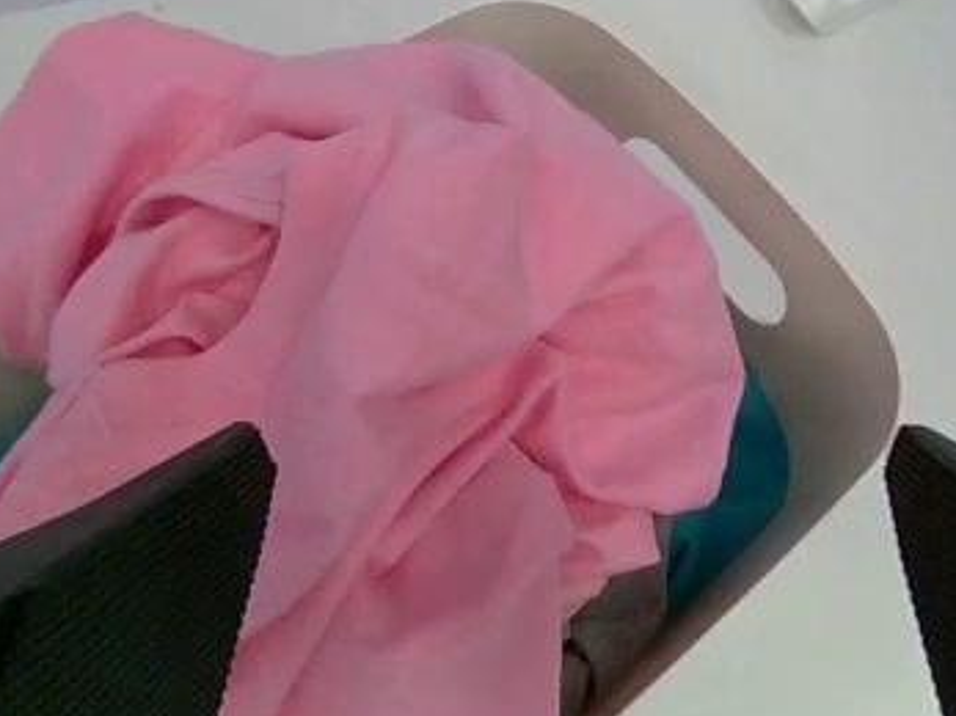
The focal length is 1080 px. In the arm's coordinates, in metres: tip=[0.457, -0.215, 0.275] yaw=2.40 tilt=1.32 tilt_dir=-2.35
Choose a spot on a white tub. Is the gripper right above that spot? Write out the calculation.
White tub: pixel (825, 323)
Going straight down, the gripper lands at: (519, 612)
Gap right in the picture ≈ 0.098 m
Gap up in the picture ≈ 0.102 m
Picture right, in the arm's axes = (cos(yaw), sin(yaw)) = (cos(2.40), sin(2.40)) = (-0.737, 0.675)
Picture up, in the arm's axes = (-sin(yaw), cos(yaw)) = (-0.675, -0.737)
Move = gap right × picture right + gap up × picture up = 0.098 × (-0.737, 0.675) + 0.102 × (-0.675, -0.737) = (-0.141, -0.009) m
Goal = tip + move = (0.457, -0.215) + (-0.141, -0.009) = (0.316, -0.224) m
Length of the move = √((-0.141)² + (-0.009)²) = 0.141 m
Lined up (within 0.02 m)? 0.141 ≥ 0.02, so no
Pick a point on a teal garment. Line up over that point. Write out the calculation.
Teal garment: pixel (750, 461)
Going straight down, the gripper lands at: (519, 612)
Gap right in the picture ≈ 0.091 m
Gap up in the picture ≈ 0.078 m
Picture right, in the arm's axes = (cos(yaw), sin(yaw)) = (cos(2.40), sin(2.40)) = (-0.737, 0.675)
Picture up, in the arm's axes = (-sin(yaw), cos(yaw)) = (-0.675, -0.737)
Move = gap right × picture right + gap up × picture up = 0.091 × (-0.737, 0.675) + 0.078 × (-0.675, -0.737) = (-0.120, 0.004) m
Goal = tip + move = (0.457, -0.215) + (-0.120, 0.004) = (0.337, -0.211) m
Length of the move = √((-0.120)² + 0.004²) = 0.120 m
Lined up before the move (within 0.02 m)? 0.120 ≥ 0.02, so no
